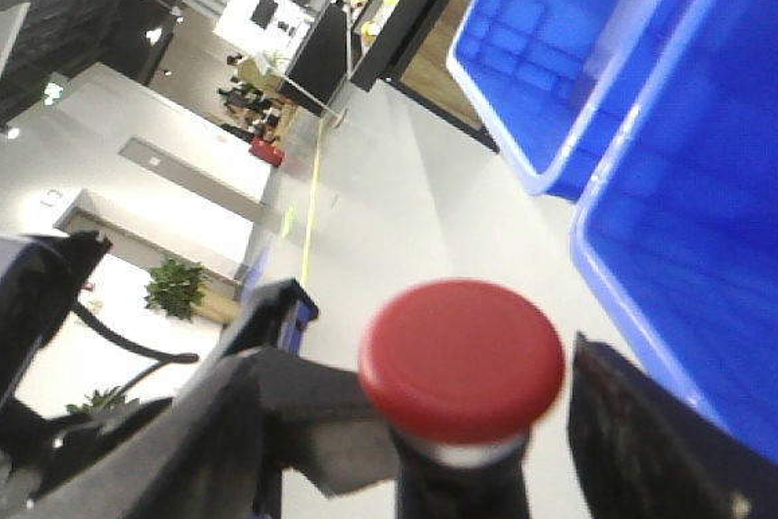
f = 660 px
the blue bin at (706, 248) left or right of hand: right
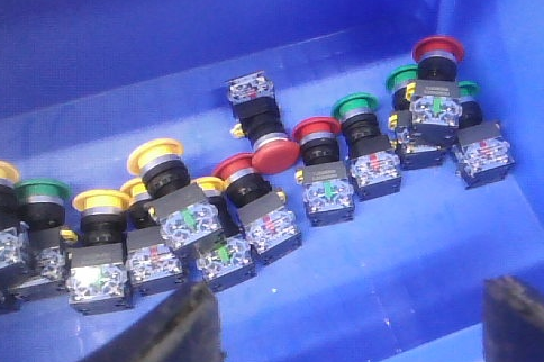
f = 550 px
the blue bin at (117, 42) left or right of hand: left
